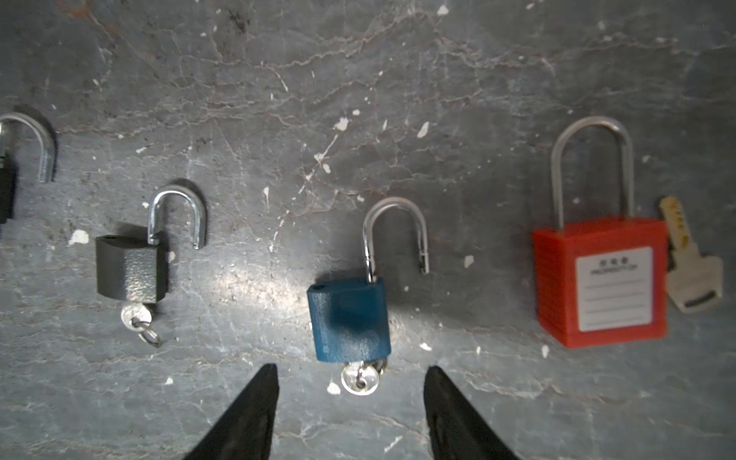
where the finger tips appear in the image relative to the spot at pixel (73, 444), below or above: above
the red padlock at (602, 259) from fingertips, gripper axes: right 10.0 centimeters, up 3.2 centimeters and forward 2.3 centimeters
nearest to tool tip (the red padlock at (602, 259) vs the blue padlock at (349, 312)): the blue padlock
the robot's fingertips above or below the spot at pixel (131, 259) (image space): below
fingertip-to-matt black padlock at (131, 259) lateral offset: left 10.7 centimeters
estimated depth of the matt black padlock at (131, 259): 12.8 centimeters
